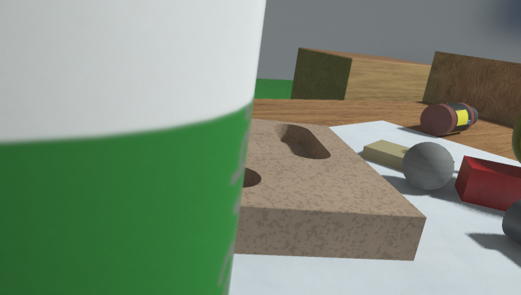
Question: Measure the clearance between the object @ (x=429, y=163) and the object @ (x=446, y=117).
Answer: 19.9 centimetres.

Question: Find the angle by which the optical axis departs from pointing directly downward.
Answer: 72°.

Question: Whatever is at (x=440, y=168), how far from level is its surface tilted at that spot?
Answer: 75°.

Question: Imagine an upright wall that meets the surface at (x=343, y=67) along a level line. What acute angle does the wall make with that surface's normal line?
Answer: 90°.

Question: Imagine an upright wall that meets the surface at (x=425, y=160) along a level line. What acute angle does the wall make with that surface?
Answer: 26°.

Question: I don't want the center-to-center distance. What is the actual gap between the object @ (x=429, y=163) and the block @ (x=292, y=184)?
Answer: 4.6 centimetres.

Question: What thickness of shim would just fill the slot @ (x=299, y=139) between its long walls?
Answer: 3.4 centimetres.

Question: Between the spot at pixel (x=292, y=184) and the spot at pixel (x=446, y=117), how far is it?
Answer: 36.7 centimetres.

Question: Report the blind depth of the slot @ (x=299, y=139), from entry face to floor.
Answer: 1.7 centimetres.

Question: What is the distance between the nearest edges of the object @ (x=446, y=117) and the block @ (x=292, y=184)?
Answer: 22.2 centimetres.

